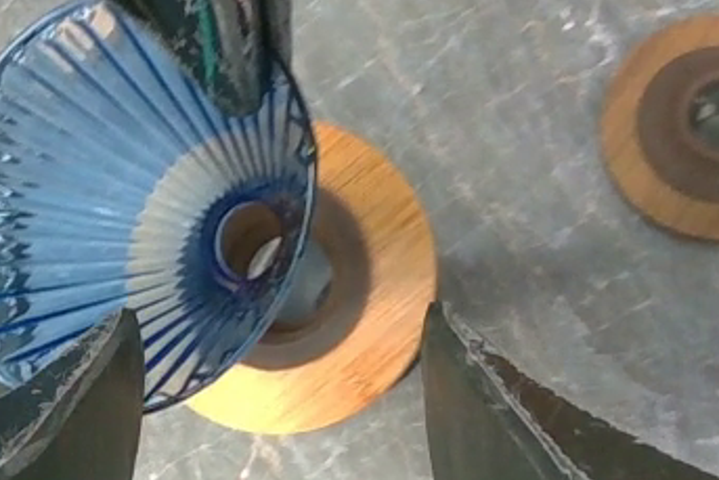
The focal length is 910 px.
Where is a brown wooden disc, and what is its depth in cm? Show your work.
Pixel: (323, 363)
Endpoints: (277, 432), (398, 172)
Span in the image = √((398 − 277)² + (432 − 172)²) = 287 px
True span ≈ 8.8 cm
Depth = focal length × true span / span in the image = 910 × 8.8 / 287 = 27.9 cm
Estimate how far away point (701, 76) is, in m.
0.385
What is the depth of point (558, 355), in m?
0.399
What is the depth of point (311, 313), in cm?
28.0
